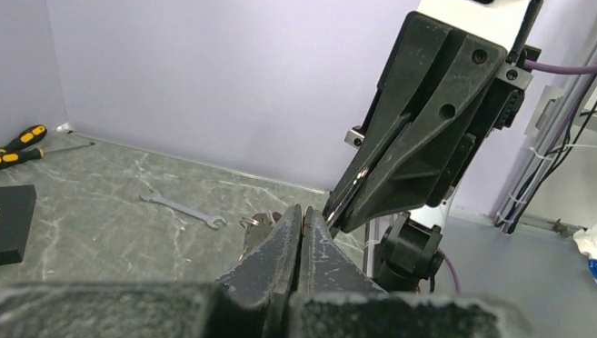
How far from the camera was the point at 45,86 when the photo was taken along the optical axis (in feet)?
2.768

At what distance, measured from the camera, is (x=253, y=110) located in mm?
832

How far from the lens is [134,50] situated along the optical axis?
0.812m

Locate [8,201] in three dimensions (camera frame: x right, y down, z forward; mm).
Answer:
(-460, 51, 648)

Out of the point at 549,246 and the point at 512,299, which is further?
the point at 549,246

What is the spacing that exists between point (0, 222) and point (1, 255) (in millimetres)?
68

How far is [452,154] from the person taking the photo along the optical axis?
0.731ft

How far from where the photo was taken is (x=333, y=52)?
741 millimetres

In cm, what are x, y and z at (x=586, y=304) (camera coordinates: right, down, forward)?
(52.0, 24.5, 67.0)

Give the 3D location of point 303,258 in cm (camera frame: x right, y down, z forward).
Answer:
(0.1, 2.1, 9.4)

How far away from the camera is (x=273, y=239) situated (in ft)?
0.354

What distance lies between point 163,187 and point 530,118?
2.395 ft

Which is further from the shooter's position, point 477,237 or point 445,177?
point 477,237

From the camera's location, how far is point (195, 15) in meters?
0.754

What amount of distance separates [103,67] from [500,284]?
894 millimetres

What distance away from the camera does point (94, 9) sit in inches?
30.89

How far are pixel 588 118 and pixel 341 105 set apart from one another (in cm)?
45.9

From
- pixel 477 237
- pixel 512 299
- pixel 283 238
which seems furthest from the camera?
pixel 477 237

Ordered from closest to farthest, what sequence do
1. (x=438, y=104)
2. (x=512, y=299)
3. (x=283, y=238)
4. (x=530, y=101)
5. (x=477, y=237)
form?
(x=283, y=238) → (x=438, y=104) → (x=512, y=299) → (x=530, y=101) → (x=477, y=237)

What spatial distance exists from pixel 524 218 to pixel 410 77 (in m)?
0.827

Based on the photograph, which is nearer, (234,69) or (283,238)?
(283,238)

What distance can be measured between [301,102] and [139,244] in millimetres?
400

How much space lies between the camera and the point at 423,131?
0.197 metres
